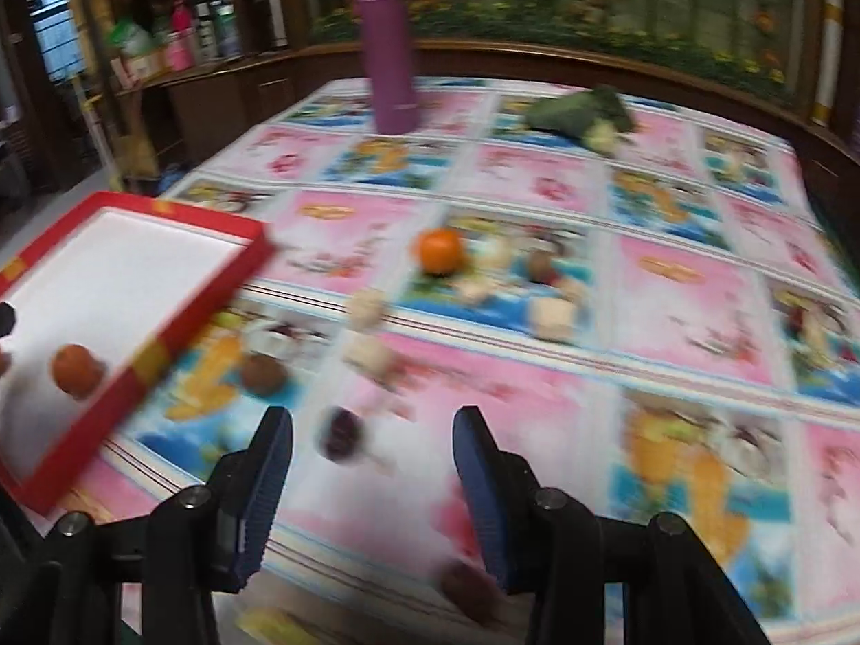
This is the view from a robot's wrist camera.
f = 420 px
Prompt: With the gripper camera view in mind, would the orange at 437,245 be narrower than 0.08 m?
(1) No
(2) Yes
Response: (2) Yes

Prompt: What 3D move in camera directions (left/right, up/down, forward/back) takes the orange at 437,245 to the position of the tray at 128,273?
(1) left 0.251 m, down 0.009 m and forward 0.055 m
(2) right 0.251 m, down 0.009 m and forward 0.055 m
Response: (1) left 0.251 m, down 0.009 m and forward 0.055 m

